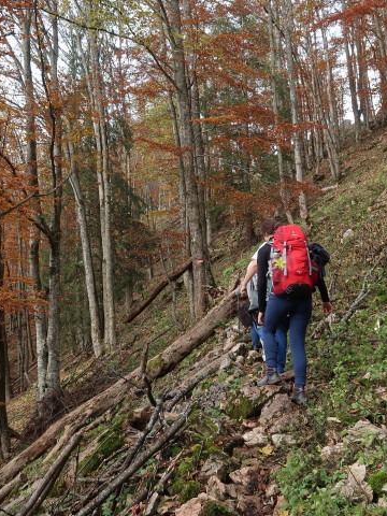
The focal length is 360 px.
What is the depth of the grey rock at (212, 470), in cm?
322.5
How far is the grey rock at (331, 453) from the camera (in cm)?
297.5
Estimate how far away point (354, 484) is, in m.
2.51
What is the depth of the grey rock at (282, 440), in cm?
339.3
